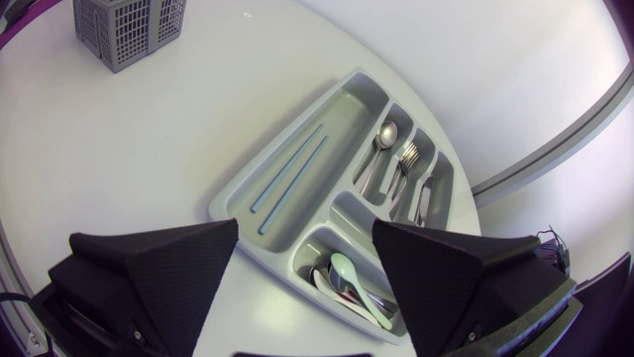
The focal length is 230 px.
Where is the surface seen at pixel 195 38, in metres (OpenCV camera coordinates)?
(-0.200, -0.230, 0.318)

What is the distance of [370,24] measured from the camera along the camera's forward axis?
0.564m

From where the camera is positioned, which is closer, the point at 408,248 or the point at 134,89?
the point at 408,248

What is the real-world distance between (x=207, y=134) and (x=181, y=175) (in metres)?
0.062

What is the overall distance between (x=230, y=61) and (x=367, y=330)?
422mm

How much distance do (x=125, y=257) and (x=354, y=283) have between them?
239 millimetres

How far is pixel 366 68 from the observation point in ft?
1.715

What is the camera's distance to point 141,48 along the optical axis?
0.755 feet

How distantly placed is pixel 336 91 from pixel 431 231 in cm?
28.0

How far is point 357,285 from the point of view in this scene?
0.227 metres

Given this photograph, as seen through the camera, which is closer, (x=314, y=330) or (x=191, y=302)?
(x=191, y=302)

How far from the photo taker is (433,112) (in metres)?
0.667

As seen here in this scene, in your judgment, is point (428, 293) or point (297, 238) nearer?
point (428, 293)

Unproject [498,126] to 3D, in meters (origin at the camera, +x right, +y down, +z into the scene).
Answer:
(0.658, -0.141, 0.561)

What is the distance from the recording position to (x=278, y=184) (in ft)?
0.867

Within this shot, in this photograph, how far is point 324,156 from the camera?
31.9cm

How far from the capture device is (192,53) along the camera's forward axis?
0.299 meters

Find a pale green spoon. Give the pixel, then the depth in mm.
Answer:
(353,278), 226 mm
